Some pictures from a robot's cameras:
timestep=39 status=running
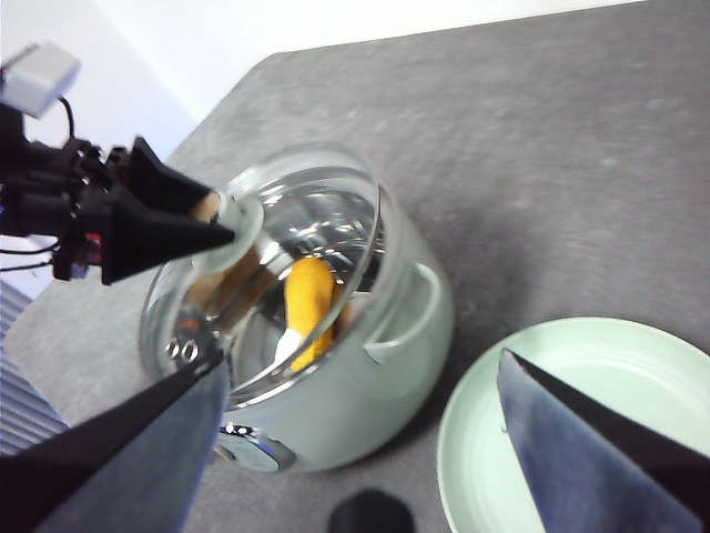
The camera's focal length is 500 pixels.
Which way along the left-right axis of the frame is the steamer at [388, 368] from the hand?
right
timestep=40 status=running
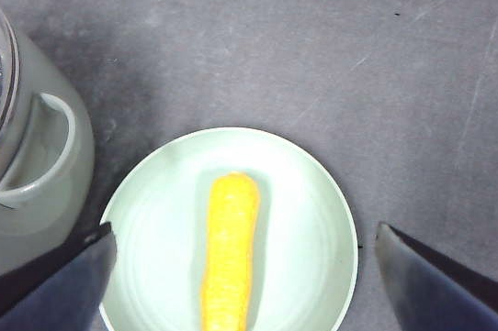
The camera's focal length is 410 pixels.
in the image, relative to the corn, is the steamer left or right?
left
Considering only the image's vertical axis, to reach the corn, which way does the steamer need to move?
down
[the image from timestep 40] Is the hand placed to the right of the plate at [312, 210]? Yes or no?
no
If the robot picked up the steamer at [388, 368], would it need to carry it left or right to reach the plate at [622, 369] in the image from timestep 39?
right
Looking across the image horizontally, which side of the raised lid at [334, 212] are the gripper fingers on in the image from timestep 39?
right
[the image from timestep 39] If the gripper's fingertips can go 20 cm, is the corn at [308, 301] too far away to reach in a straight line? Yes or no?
yes
